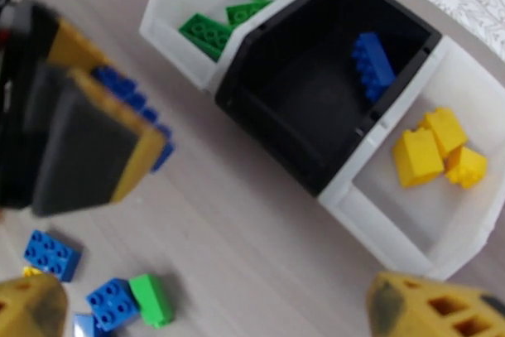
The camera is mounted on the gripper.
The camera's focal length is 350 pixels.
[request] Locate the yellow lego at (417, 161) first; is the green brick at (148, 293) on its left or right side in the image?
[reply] Left.
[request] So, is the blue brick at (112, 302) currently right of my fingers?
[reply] No.
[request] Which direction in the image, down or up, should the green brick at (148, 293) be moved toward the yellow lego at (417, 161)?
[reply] Up.
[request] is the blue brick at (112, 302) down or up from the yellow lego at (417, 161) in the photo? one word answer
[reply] Down.
